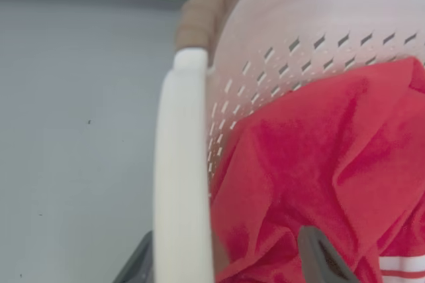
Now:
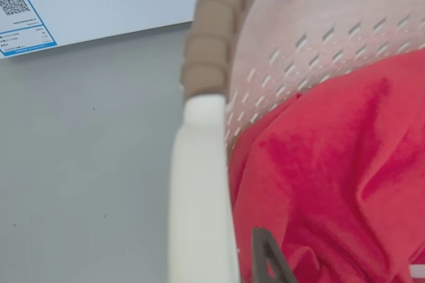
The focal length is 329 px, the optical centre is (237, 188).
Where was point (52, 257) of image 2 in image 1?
[71, 206]
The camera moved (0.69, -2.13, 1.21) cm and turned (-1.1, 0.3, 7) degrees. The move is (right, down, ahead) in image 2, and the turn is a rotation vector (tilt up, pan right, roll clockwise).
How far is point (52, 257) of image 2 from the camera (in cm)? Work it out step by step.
Match in image 1: (71, 206)
Lens distortion: small
Without the rotation = (71, 206) rotated by (1.1, -0.3, -7) degrees = (72, 220)
Shift in y = 220 - 257 = -37 px
Pixels from centre = 220 - 188 = 32 px
Depth = (focal length × move down - pixels from centre × move ahead) / shift = (329 × (-2.13) - 32 × 1.21) / (-37) = (-700.77 - 38.72) / (-37) = -739.49 / (-37) = 20.0 cm
